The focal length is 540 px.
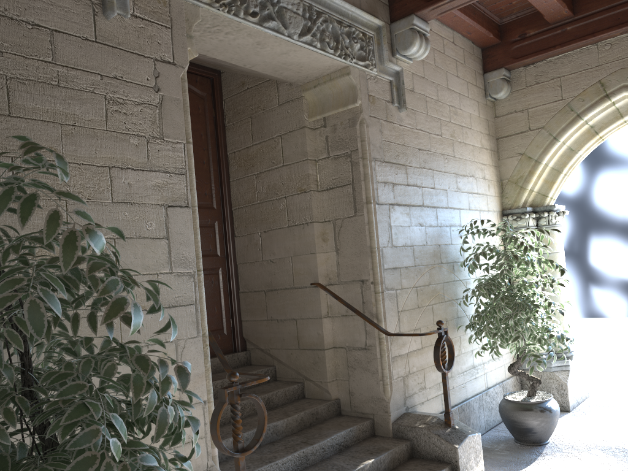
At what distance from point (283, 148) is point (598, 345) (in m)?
8.65

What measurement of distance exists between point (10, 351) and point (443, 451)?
2.27m

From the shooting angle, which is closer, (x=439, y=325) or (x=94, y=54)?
(x=94, y=54)

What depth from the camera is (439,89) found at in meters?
4.09

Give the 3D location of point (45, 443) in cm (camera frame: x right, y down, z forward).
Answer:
(-60, 41, 121)

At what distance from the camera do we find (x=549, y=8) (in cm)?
408

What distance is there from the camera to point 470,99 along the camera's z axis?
4.49 meters

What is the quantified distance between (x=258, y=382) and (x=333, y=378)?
149 centimetres

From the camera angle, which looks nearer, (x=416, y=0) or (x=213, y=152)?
(x=416, y=0)

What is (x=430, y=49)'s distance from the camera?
403 cm

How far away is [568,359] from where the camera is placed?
15.3 feet

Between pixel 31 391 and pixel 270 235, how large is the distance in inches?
103

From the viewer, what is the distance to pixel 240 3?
2.57 meters

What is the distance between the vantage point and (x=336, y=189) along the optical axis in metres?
3.45

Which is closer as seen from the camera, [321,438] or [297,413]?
[321,438]

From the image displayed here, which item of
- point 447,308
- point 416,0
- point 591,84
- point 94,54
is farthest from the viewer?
point 591,84

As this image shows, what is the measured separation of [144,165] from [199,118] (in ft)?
6.09

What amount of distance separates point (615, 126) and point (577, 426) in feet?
7.87

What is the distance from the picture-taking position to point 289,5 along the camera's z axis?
111 inches

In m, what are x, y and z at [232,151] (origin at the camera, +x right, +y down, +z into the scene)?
(-0.60, -0.79, 3.96)

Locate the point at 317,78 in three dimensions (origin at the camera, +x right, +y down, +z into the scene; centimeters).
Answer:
(2, -114, 340)

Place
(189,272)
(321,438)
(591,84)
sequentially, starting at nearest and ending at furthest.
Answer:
(189,272)
(321,438)
(591,84)

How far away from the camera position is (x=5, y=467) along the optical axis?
1.01 meters
